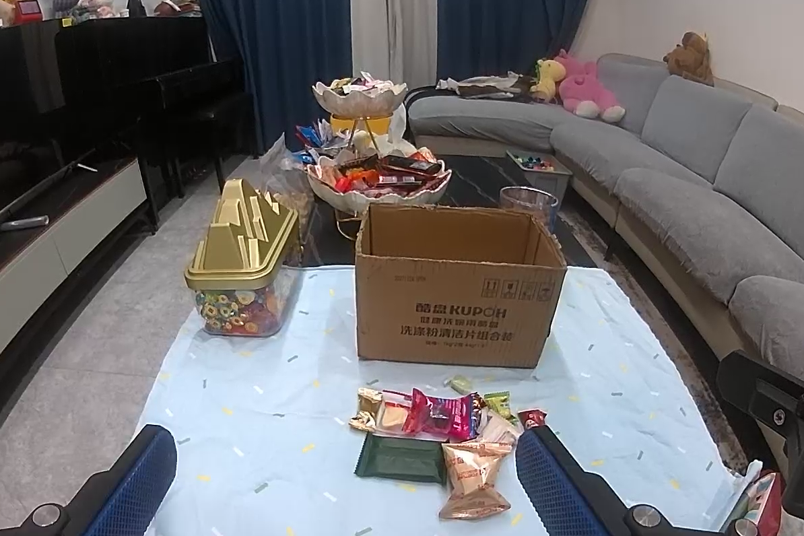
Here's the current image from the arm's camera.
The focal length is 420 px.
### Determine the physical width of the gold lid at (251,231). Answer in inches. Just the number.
4.2

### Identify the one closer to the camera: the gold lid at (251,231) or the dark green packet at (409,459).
dark green packet

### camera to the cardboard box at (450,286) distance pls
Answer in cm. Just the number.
43.1

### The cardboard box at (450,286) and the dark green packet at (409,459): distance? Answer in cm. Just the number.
18.5

